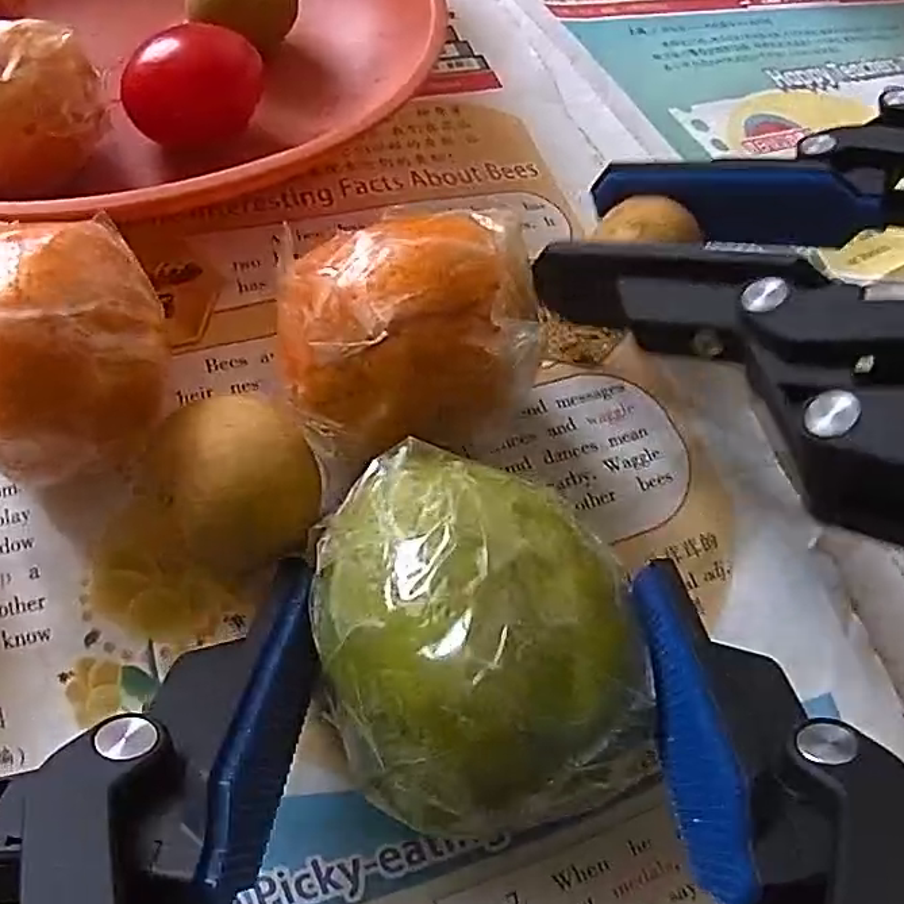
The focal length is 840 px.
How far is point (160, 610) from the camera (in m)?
0.121
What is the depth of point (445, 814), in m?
0.091
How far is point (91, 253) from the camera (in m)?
0.108
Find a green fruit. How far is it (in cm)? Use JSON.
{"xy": [476, 641], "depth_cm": 9.1}
